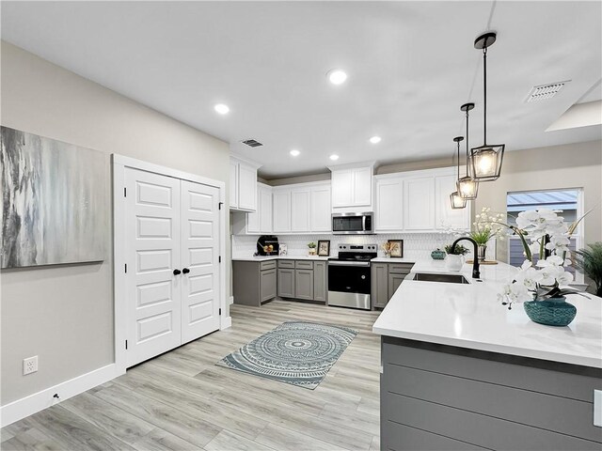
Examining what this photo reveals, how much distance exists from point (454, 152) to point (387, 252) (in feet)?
6.88

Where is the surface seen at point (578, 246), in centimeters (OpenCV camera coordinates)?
(419, 32, 411)

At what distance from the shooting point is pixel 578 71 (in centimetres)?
227

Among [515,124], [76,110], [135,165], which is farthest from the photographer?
[515,124]

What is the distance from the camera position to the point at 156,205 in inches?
118

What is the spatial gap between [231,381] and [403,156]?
4265 mm

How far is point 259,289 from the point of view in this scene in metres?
5.11

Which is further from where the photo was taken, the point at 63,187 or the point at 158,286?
the point at 158,286

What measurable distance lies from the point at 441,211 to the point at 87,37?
4952 mm

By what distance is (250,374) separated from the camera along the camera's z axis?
104 inches

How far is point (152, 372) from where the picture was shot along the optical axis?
2.67 meters

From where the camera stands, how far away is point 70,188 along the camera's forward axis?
227 cm

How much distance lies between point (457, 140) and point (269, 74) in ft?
9.35

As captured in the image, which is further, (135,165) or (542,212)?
(135,165)

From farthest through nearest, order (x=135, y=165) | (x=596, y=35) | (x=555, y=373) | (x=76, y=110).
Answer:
(x=135, y=165), (x=76, y=110), (x=596, y=35), (x=555, y=373)

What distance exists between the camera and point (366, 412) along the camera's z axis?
2.07 m

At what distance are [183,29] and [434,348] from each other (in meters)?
2.40

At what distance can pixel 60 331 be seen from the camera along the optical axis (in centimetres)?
222

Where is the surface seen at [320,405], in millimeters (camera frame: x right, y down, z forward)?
(152, 1422, 2156)

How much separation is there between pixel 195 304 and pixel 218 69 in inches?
106

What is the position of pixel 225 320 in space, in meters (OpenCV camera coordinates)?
(-1.09, 1.37, 3.92)

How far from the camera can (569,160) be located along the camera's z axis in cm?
412

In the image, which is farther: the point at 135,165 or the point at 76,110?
the point at 135,165
